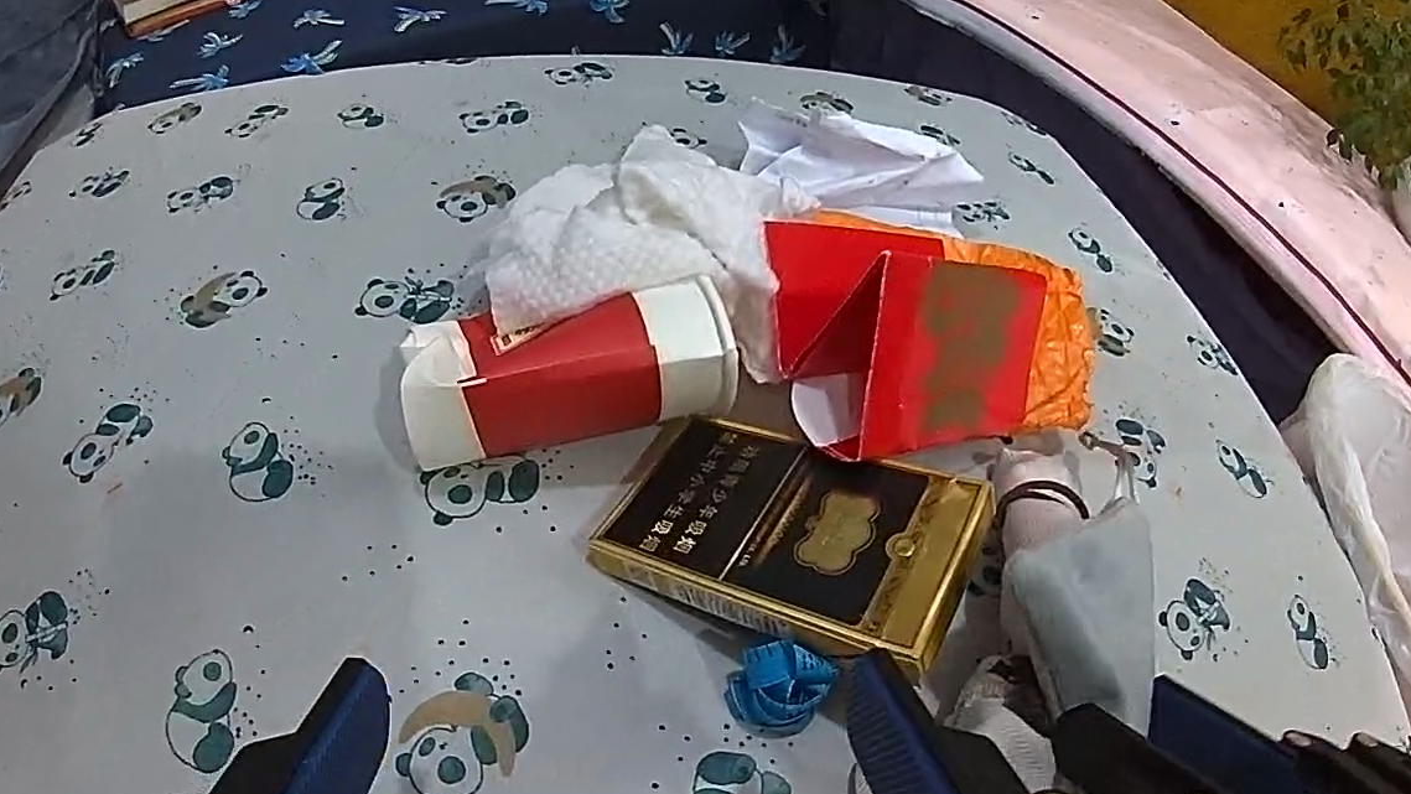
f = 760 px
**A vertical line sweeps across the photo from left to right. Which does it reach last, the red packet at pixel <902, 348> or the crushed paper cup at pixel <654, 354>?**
The red packet

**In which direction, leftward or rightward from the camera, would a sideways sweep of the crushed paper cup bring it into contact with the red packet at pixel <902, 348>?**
Rightward

